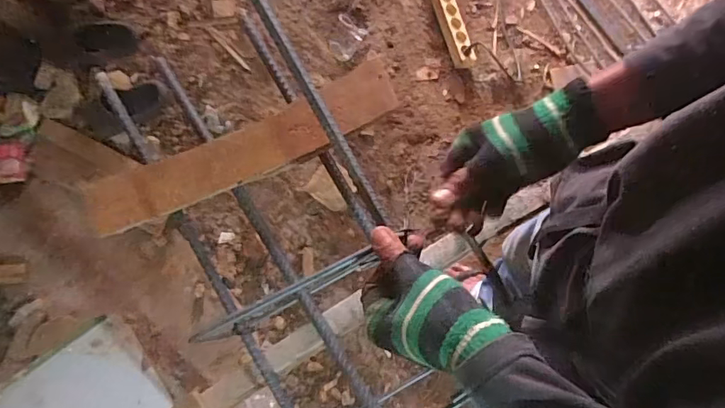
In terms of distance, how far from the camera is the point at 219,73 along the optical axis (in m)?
1.51

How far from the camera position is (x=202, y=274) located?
1416mm

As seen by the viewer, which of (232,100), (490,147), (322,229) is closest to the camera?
(490,147)

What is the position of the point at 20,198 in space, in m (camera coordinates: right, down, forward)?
(-0.988, -0.011, 1.531)

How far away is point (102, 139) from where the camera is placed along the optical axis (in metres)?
1.53

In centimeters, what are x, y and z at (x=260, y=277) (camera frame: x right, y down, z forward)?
(-27.3, 20.2, 136.8)

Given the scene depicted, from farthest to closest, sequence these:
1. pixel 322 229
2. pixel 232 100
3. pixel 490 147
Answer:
1. pixel 232 100
2. pixel 322 229
3. pixel 490 147

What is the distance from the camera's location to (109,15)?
153.4 cm

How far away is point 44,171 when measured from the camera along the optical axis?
1541 mm

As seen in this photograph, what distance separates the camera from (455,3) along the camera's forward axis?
1.41 metres

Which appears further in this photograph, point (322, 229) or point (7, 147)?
point (7, 147)

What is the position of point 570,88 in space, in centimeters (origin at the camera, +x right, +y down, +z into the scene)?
(18.1, -9.9, 42.3)

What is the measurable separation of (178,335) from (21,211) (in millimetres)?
599

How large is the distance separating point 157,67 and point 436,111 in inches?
32.46

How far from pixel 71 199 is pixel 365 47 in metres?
0.96

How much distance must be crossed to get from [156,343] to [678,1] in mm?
1740

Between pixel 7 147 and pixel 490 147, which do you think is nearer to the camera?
pixel 490 147

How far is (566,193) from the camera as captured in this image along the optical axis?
1.763 ft

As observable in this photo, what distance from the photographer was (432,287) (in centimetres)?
37.6

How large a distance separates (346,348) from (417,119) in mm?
934

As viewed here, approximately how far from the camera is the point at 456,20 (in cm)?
140.7

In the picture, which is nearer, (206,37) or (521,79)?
(521,79)

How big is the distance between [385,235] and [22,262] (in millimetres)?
1453
